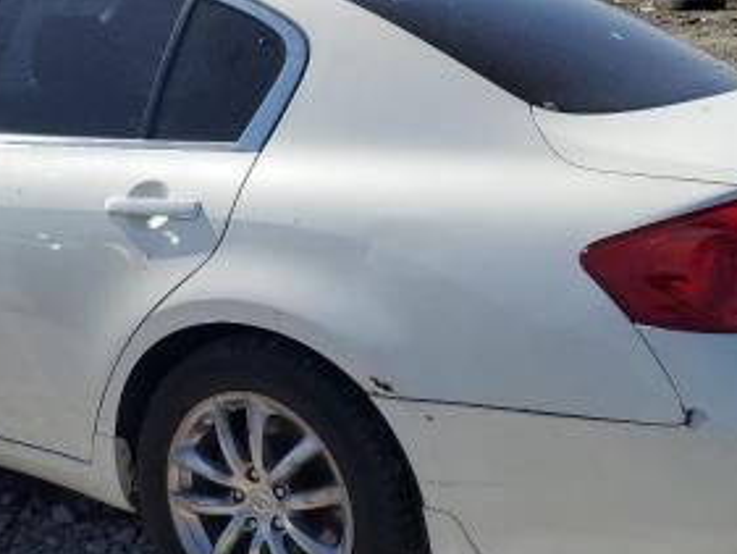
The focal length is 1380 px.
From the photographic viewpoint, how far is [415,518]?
299 centimetres

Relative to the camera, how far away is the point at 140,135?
341cm

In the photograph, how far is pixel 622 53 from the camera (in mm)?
3585

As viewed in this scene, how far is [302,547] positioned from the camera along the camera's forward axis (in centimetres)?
314

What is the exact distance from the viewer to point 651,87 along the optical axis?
341 centimetres

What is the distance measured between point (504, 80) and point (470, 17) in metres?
0.37

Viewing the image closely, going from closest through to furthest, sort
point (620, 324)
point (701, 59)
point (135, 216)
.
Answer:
point (620, 324)
point (135, 216)
point (701, 59)

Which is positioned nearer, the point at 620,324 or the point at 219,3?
the point at 620,324

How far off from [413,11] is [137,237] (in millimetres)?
858

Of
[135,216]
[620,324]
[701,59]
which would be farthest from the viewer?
[701,59]

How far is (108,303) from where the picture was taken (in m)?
3.28

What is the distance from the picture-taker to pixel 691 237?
8.88ft

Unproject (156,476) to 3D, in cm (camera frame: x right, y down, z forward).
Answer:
(-52, 49, 332)

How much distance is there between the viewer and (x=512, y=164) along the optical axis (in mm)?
2933

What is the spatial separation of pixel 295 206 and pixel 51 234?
0.72 m

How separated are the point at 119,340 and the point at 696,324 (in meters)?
1.36

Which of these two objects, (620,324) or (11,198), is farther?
(11,198)

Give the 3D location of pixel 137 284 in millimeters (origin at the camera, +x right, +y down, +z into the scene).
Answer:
(-546, 18, 3231)

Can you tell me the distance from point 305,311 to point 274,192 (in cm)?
30

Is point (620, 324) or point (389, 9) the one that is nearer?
point (620, 324)

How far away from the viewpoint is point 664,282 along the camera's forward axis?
2.69m

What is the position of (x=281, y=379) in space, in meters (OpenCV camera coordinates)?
(-0.19, 0.22, 3.02)

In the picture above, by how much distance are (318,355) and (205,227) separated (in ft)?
1.36
